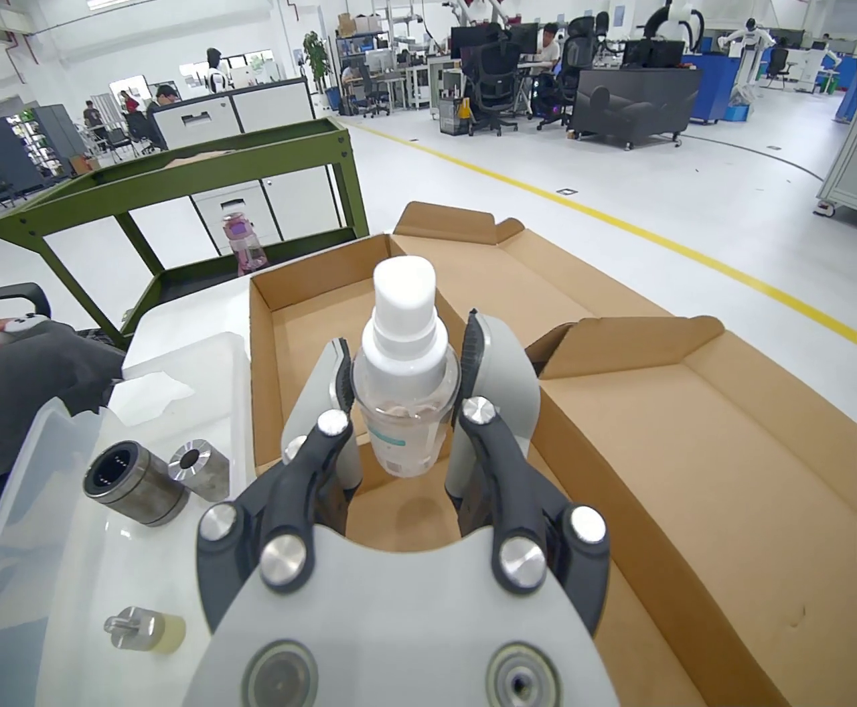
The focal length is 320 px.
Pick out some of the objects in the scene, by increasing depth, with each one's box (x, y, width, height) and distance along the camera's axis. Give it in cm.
- metal cylinder: [104, 606, 81, 47]; 18.6 cm
- cardboard box: [250, 203, 607, 503]; 20.3 cm
- metal cylinder: [83, 441, 106, 85]; 24.4 cm
- metal cylinder: [167, 439, 63, 64]; 26.7 cm
- green metal cart: [0, 118, 368, 229]; 56.1 cm
- pink water bottle: [222, 202, 46, 73]; 83.7 cm
- white cabinet: [155, 94, 87, 55]; 139.9 cm
- black office chair: [537, 16, 61, 115]; 305.7 cm
- black office chair: [468, 40, 53, 97]; 356.4 cm
- black office chair: [106, 128, 31, 33]; 448.9 cm
- cardboard box: [338, 13, 20, 24]; 477.0 cm
- green potted plant: [303, 31, 27, 62]; 494.7 cm
- black office chair: [359, 63, 32, 55]; 526.5 cm

